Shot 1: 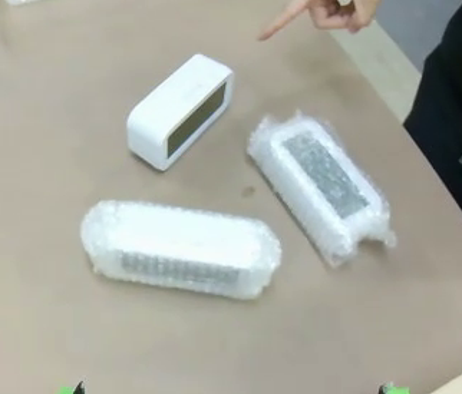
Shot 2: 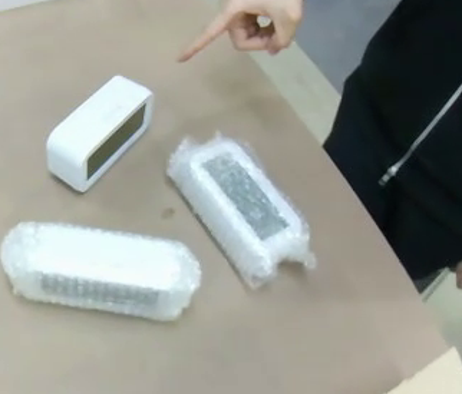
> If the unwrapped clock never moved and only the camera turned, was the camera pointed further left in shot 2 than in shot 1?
no
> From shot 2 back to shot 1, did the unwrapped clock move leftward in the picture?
no
